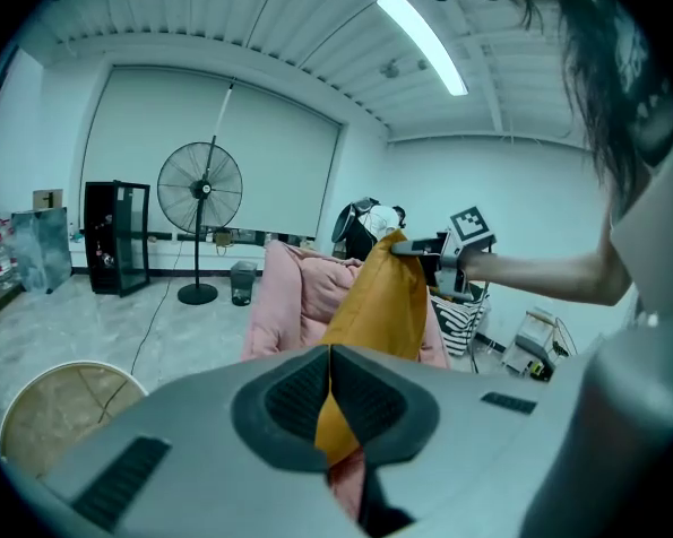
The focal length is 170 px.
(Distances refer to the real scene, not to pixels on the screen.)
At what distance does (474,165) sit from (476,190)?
37.4cm

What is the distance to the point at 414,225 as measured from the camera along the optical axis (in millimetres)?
2528

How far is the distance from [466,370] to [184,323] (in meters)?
2.471

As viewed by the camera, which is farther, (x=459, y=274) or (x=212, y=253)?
(x=212, y=253)

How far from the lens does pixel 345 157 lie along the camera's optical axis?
7.709ft

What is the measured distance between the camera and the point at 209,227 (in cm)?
132.9

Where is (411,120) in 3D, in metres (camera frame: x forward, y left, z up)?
(2.085, -1.244, 2.390)

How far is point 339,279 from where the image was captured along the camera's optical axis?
0.588 m

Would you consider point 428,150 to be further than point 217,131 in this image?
Yes

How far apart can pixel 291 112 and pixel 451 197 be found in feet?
8.413

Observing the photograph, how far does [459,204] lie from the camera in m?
1.982

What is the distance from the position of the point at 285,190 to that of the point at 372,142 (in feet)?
5.753

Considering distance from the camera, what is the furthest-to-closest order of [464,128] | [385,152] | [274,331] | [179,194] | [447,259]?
1. [385,152]
2. [464,128]
3. [179,194]
4. [274,331]
5. [447,259]

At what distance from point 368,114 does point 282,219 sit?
90.39 inches

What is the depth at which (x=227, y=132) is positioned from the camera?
4.855ft

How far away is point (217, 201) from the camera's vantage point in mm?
1237

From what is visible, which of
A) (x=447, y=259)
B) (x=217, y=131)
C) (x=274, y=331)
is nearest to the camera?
(x=447, y=259)

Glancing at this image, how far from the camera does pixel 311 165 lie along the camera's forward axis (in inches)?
90.56

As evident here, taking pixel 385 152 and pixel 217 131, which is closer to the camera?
pixel 217 131

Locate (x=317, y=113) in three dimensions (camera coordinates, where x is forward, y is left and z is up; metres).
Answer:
(1.992, 0.264, 2.349)

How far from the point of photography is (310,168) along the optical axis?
2.316m

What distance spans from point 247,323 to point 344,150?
2.650m

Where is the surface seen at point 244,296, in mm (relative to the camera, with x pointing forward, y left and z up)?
(1581, 925, -289)
